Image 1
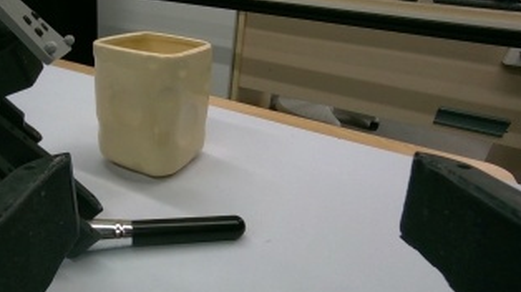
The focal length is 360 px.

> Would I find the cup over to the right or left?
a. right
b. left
b
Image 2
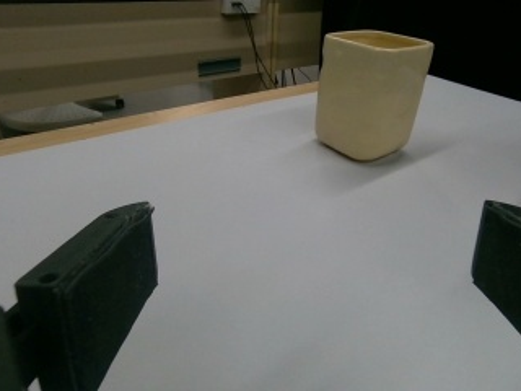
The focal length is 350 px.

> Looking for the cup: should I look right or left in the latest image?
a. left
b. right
b
